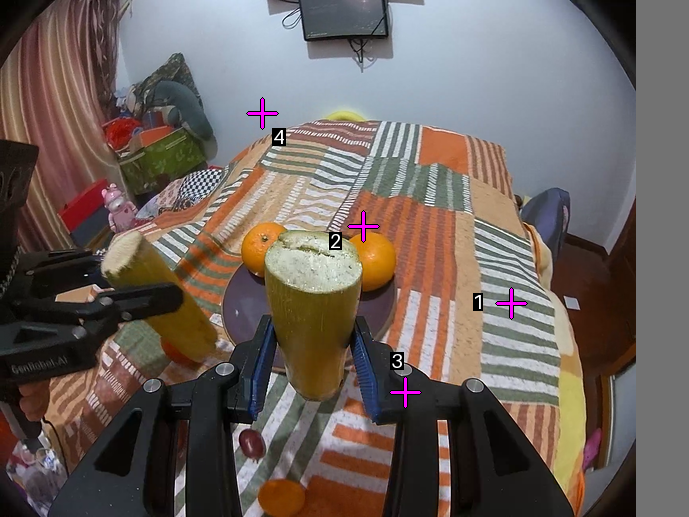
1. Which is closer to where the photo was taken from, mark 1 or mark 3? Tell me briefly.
That would be mark 3.
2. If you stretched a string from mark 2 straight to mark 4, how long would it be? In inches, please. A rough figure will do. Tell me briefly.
Estimated: 49 inches.
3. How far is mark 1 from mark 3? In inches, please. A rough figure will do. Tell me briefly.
It comes to 10 inches.
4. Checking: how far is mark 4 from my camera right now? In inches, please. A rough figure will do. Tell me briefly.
48 inches from the camera.
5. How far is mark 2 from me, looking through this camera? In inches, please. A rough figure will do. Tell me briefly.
I'd say 14 inches.
